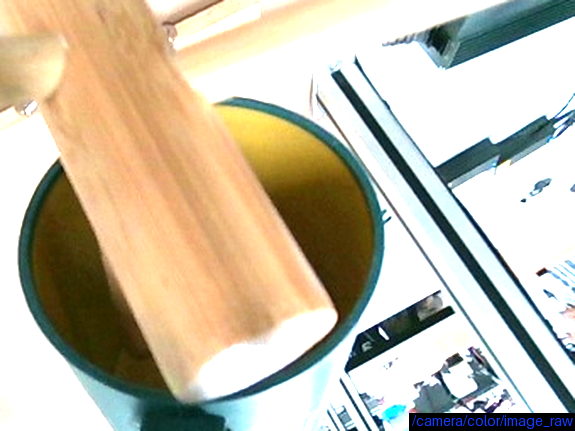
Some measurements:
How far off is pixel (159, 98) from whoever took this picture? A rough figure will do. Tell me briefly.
Close to 9 centimetres.
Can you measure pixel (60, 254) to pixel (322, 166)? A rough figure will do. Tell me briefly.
Roughly 7 centimetres in a straight line.
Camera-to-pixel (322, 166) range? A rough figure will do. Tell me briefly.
About 17 centimetres.
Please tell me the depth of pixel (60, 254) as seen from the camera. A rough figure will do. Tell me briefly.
15 centimetres.
